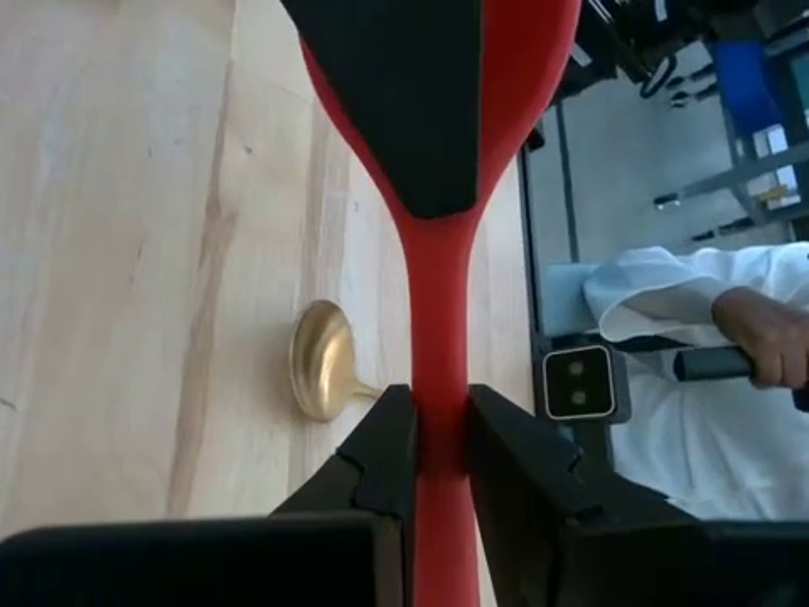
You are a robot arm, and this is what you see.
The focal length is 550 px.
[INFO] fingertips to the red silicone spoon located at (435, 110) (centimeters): 6
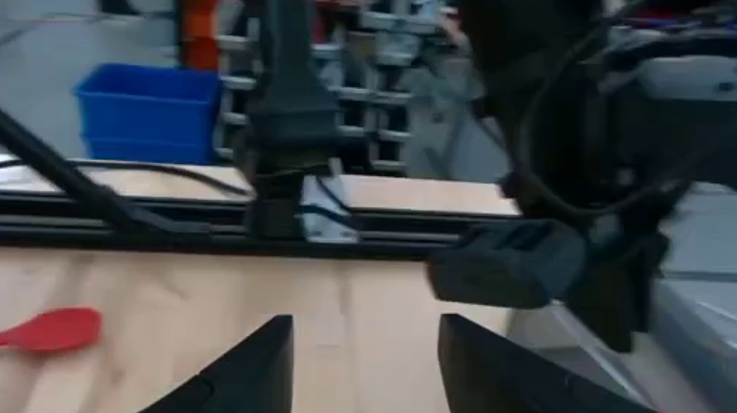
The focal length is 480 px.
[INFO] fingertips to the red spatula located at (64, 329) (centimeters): 33
